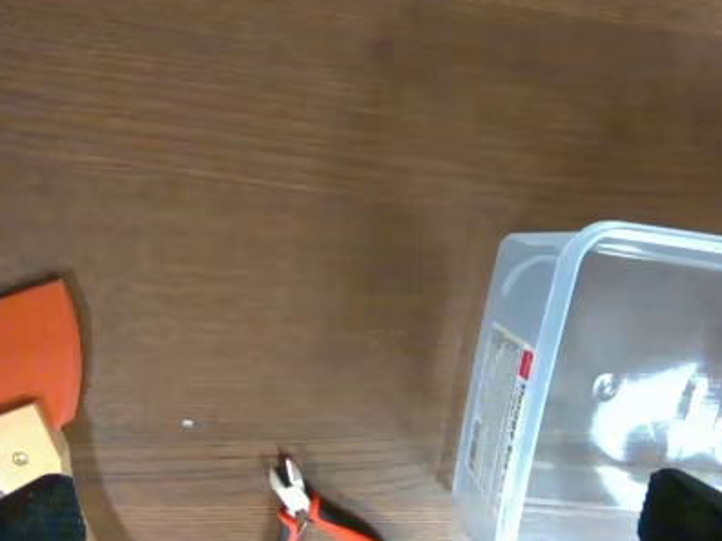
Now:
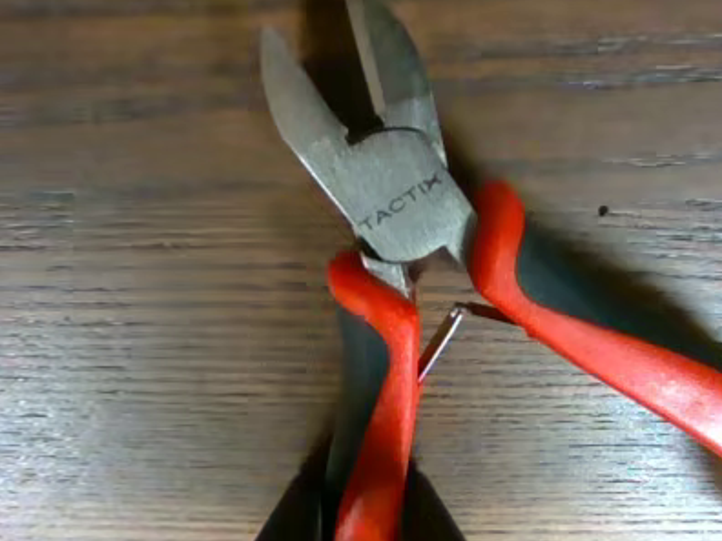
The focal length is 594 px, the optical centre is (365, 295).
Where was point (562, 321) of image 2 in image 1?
[330, 525]
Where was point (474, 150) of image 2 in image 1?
[310, 484]
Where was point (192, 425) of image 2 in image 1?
out of view
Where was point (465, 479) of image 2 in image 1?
out of view
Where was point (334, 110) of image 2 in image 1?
[280, 477]
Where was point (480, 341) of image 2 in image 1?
[313, 527]
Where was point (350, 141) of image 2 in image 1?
[284, 486]
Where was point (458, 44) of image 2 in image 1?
[306, 464]
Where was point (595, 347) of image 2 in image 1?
[335, 529]
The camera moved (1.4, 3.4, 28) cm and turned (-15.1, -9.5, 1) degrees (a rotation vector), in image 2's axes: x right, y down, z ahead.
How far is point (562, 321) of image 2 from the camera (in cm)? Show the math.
Same point in image 1: (330, 525)
Lens distortion: small
With the camera's turn undone = (330, 525) rotated by (15.1, 9.5, -1) degrees = (431, 358)
Parallax in x = 431 - 562 = -131 px
Pixels from centre = 431 - 365 = 66 px
Depth = (focal length * move right - pixels from centre * move ahead) / parallax = (594 * 1.4 - 66 * 28) / (-131) = (831.6 - 1848) / (-131) = -1016.4 / (-131) = 7.8 cm
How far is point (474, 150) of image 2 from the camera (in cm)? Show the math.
Same point in image 1: (310, 484)
Lens distortion: small
With the camera's turn undone = (310, 484) rotated by (15.1, 9.5, -1) degrees = (411, 321)
Parallax in y = 321 - 150 = 171 px
Pixels from centre = 321 - 295 = 26 px
Depth = (focal length * move down - pixels from centre * move ahead) / parallax = (594 * 3.4 - 26 * 28) / 171 = (2019.6 - 728) / 171 = 1291.6 / 171 = 7.6 cm
